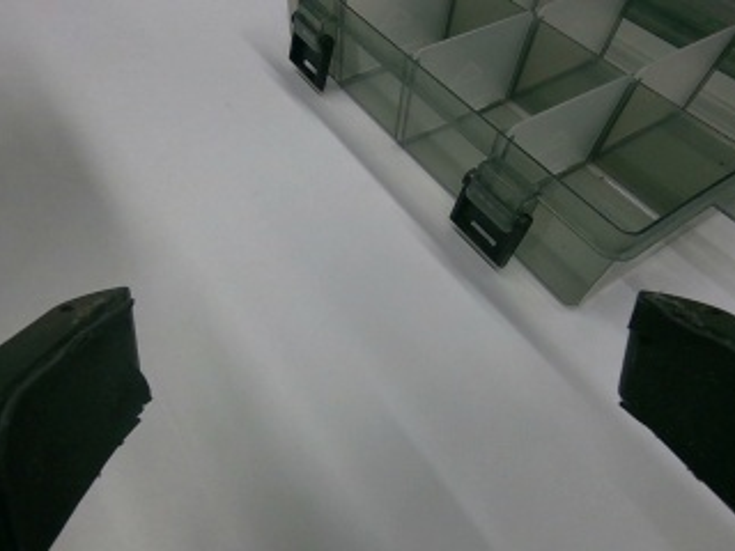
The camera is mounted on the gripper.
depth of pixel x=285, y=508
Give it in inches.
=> 5.1 inches.
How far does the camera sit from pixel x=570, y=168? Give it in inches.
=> 8.2 inches.
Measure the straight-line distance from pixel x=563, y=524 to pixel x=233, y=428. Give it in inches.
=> 3.7 inches.
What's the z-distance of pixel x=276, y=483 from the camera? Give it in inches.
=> 5.3 inches.
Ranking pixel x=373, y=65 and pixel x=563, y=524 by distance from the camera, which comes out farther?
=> Pixel x=373, y=65.
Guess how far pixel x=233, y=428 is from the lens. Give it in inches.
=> 5.5 inches.
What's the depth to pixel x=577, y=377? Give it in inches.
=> 6.3 inches.
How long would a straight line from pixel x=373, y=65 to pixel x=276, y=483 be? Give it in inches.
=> 6.2 inches.
